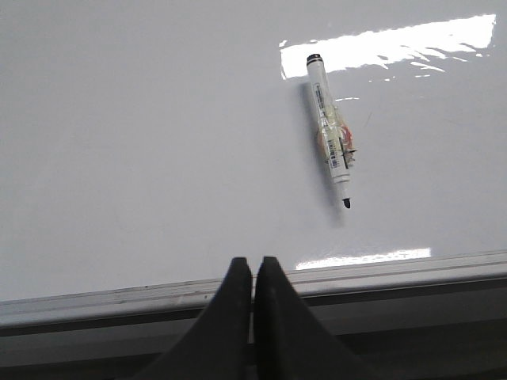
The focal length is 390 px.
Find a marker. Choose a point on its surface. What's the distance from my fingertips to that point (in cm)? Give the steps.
Where the fingertips would meet: at (252, 285), depth ≈ 11.6 cm
Marker: at (331, 127), depth ≈ 32.2 cm
Ahead = object depth - fingertip depth = 32.2 - 11.6 = 20.6 cm
Right of the fingertips ≈ 6.4 cm
Down from the fingertips ≈ -7.2 cm
Distance = sqrt(ahead^2 + right^2 + down^2) = sqrt(20.6^2 + 6.4^2 + (-7.2)^2) = 22.7 cm
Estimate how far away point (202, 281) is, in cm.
31.5
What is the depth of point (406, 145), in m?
0.344
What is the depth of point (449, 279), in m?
0.309
